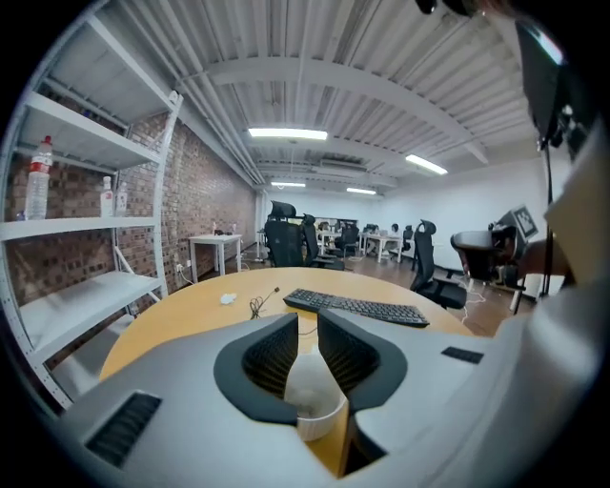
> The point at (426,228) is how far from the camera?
about 116 centimeters
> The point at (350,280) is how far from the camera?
about 69 centimeters
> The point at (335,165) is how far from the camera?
about 337 centimeters
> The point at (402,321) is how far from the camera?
about 31 centimeters
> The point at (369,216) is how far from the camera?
about 473 centimeters
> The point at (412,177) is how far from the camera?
about 360 centimeters
